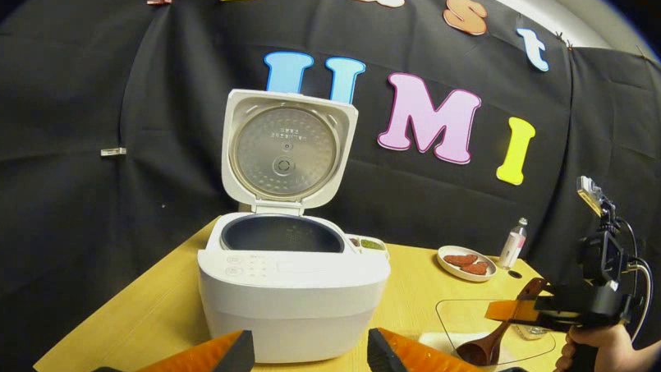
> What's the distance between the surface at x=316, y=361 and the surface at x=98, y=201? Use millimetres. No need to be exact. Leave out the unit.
840
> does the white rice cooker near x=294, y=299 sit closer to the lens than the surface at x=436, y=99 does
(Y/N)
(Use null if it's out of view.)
Y
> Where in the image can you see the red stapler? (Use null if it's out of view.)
null
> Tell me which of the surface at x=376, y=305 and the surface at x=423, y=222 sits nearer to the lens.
surface at x=376, y=305
